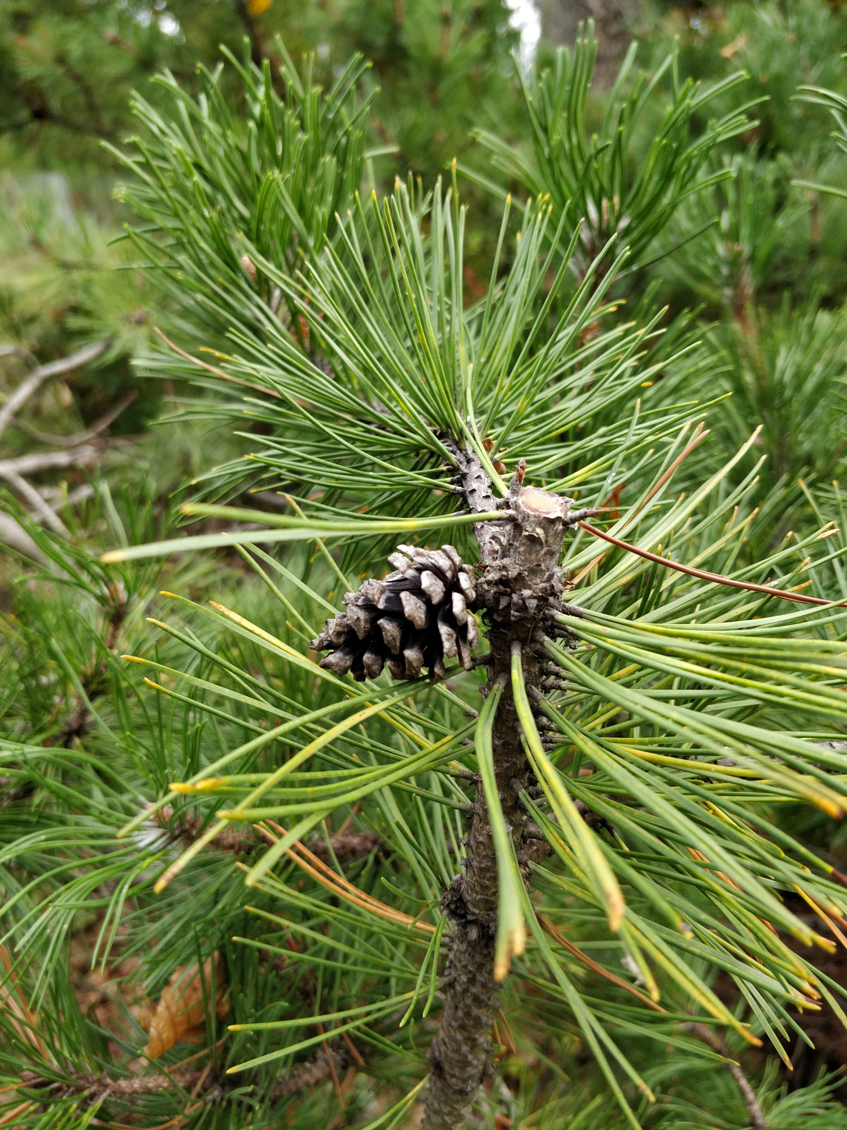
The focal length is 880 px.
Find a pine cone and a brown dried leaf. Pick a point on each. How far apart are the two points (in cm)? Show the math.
Pine cone: at (404, 618), depth ≈ 21.6 cm
Brown dried leaf: at (184, 1007), depth ≈ 36.9 cm
Offset in the image plane ≈ 19.6 cm
Depth offset = 36.9 − 21.6 = 15.3 cm
Straight-line distance = √(offset in the image plane² + depth offset²) = √(19.6² + 15.3²) = 24.9 cm
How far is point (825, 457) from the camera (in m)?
0.357
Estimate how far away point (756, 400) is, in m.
0.380
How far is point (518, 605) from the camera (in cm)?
21.9
